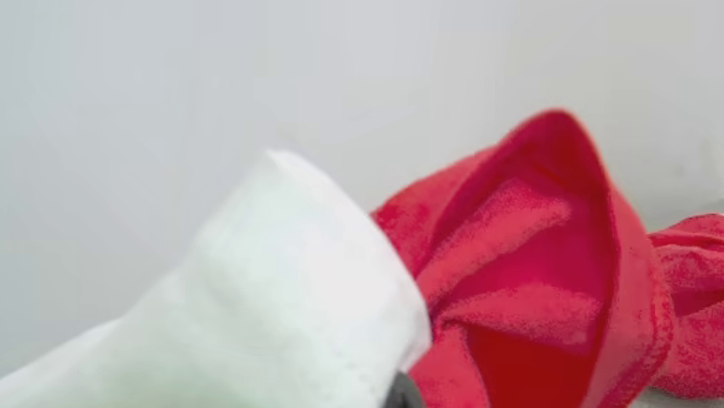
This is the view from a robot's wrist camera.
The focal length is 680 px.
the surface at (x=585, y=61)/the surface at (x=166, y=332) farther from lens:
the surface at (x=585, y=61)
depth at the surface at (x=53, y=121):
54.7 cm
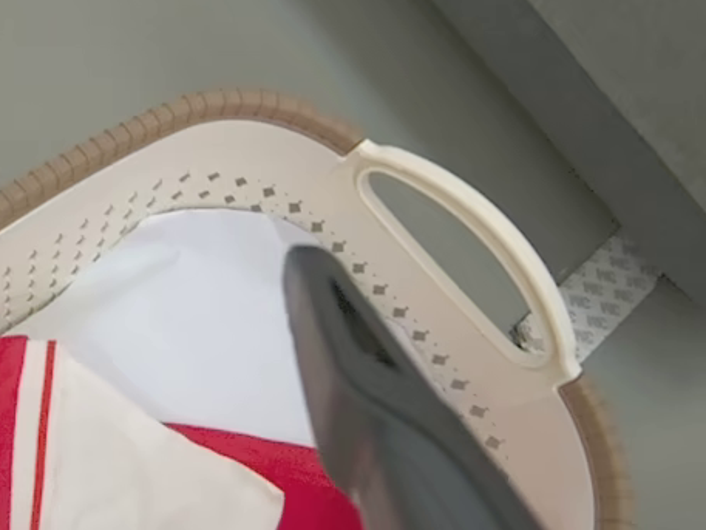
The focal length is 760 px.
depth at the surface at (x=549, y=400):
31.9 cm
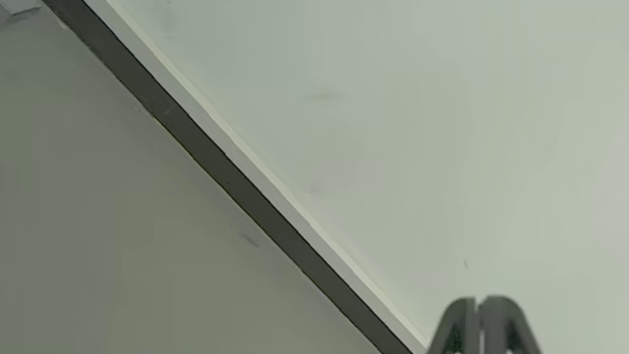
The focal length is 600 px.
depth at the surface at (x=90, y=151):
71.8 cm
